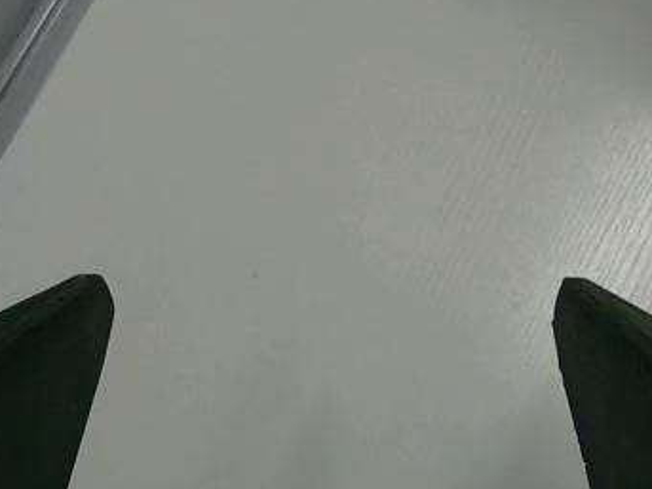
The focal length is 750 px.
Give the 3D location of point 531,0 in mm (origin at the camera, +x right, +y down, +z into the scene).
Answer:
(107, -127, 378)

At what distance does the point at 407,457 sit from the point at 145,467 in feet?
0.442

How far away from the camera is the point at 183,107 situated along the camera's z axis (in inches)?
16.65

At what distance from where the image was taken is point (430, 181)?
0.373 m

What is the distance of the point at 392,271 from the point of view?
369mm

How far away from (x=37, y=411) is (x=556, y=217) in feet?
0.923

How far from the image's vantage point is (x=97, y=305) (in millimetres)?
149

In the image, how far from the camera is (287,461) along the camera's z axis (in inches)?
14.34

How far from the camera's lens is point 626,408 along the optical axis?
11.0 centimetres

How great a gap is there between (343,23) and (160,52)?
111 millimetres

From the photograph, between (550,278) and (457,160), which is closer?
(550,278)

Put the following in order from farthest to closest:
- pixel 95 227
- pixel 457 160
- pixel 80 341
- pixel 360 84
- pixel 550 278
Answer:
pixel 95 227
pixel 360 84
pixel 457 160
pixel 550 278
pixel 80 341

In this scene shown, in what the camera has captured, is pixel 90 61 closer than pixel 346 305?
No

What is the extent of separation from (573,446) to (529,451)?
0.019 metres

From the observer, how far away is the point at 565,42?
0.368 m

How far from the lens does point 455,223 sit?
14.37 inches

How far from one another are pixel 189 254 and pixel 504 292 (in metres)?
0.167

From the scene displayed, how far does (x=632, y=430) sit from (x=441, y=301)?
9.88 inches

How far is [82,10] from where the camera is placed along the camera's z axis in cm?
47.2

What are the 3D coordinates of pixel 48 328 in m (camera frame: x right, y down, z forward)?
(-0.046, 0.014, 0.127)

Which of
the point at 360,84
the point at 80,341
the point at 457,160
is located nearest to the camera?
the point at 80,341

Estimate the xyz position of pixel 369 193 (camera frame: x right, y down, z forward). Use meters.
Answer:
(0.023, -0.026, 0.381)

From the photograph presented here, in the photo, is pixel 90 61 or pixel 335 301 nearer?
pixel 335 301
